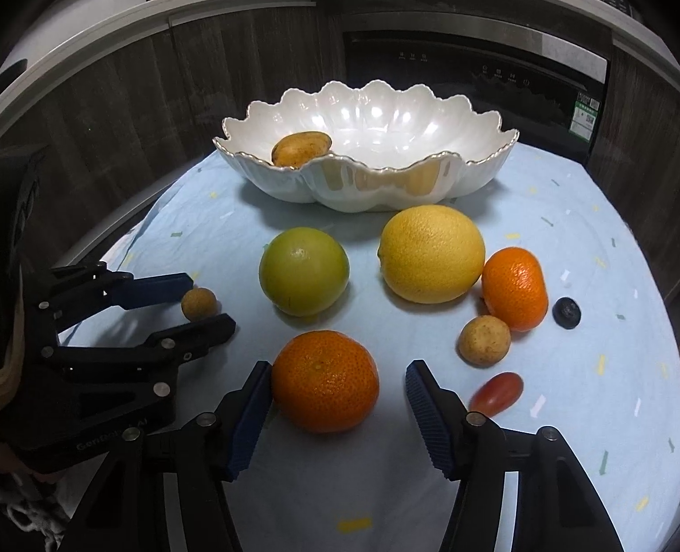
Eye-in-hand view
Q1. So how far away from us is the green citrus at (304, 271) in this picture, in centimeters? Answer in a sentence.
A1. The green citrus at (304, 271) lies at roughly 12.6 cm from the camera.

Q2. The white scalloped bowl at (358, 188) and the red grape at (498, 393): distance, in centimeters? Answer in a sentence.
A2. In the real scene, the white scalloped bowl at (358, 188) and the red grape at (498, 393) are separated by 13.2 cm, point to point.

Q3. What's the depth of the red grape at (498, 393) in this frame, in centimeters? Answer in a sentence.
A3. From the viewpoint of this photo, the red grape at (498, 393) is 10.0 cm away.

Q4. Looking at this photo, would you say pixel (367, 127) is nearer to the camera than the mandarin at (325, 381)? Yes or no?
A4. No.

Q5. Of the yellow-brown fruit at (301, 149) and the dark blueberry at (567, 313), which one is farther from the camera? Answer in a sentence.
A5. Between the yellow-brown fruit at (301, 149) and the dark blueberry at (567, 313), the one that lies farther from the camera is the yellow-brown fruit.

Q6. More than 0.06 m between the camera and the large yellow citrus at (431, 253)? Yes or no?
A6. Yes.

